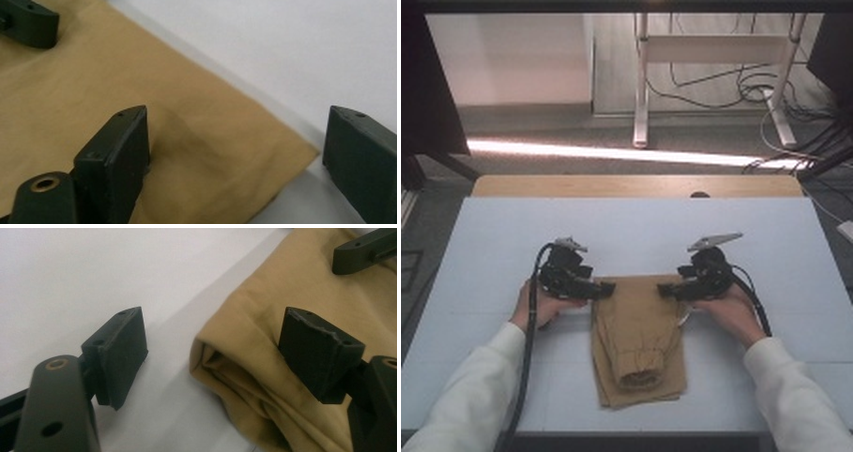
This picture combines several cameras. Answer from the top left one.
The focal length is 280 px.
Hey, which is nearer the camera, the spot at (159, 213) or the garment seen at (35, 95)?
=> The spot at (159, 213), by the look of it.
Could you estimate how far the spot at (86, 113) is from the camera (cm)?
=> The camera is 12.8 cm from the spot at (86, 113).
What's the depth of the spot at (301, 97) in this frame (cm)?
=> Its depth is about 12.1 cm.
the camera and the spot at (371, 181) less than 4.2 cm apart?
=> no
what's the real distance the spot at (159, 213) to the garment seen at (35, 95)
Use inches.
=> roughly 3.8 in
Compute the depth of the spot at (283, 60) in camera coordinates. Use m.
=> I'd estimate 0.134 m.
